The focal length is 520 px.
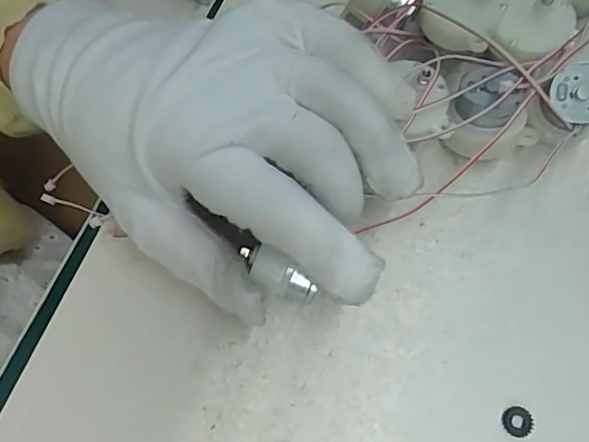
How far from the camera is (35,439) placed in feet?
0.623

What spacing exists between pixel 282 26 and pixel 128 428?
0.159 metres

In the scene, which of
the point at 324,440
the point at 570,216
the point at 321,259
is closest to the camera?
the point at 321,259

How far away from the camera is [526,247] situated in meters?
0.220

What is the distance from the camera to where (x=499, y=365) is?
205 millimetres

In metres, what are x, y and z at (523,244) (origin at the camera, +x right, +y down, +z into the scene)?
(0.093, 0.010, 0.220)

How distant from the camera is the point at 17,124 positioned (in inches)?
9.99

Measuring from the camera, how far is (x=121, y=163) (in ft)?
0.592

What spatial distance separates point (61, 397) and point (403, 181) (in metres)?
0.153

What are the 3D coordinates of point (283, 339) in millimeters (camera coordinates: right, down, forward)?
(-5, 46, 205)

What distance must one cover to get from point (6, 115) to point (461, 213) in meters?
0.215

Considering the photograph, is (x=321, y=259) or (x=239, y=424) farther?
(x=239, y=424)

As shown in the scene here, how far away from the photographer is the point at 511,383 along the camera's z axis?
20.2 cm

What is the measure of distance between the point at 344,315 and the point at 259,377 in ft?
0.134

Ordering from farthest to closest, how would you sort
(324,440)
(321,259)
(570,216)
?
1. (570,216)
2. (324,440)
3. (321,259)

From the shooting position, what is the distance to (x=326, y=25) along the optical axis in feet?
0.632

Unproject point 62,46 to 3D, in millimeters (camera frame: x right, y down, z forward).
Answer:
(-88, -66, 195)

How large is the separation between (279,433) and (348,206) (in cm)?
8.9

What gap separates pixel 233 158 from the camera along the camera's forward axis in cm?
17.0

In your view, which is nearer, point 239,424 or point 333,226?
point 333,226

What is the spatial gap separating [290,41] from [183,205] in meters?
0.070

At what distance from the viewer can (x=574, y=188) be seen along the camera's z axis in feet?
0.746

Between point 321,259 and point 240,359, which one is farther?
point 240,359
